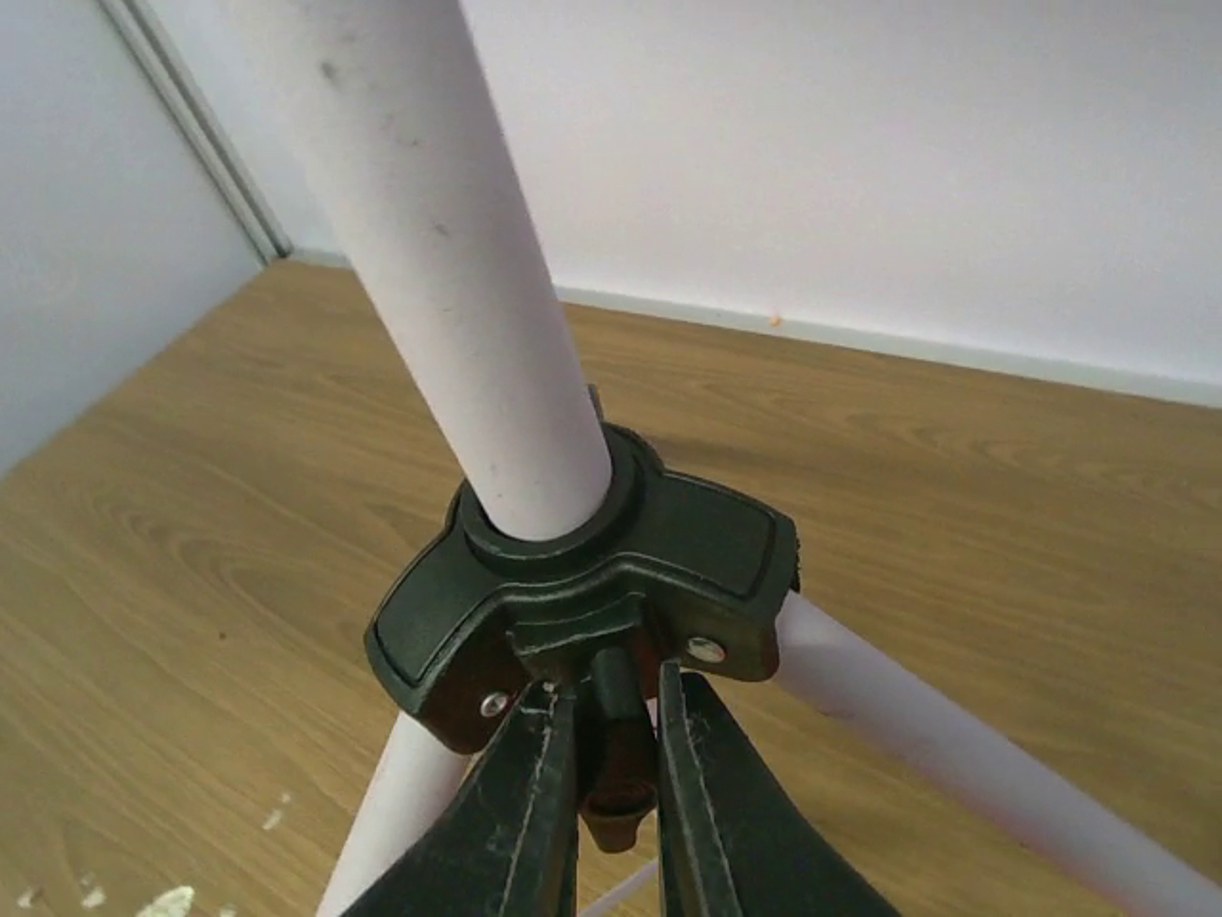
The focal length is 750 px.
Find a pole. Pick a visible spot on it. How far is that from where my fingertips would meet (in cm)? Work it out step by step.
Where the fingertips would meet: pixel (617, 718), depth ≈ 9.6 cm
Pole: pixel (833, 669), depth ≈ 10.7 cm
Ahead = object depth - fingertip depth = 10.7 - 9.6 = 1.1 cm
Right of the fingertips ≈ 3.1 cm
Down from the fingertips ≈ -0.3 cm
Total distance = √(ahead² + right² + down²) = √(1.1² + 3.1² + (-0.3)²) = 3.3 cm
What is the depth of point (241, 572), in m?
0.45
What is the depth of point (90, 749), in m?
0.39
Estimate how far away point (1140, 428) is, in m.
0.38
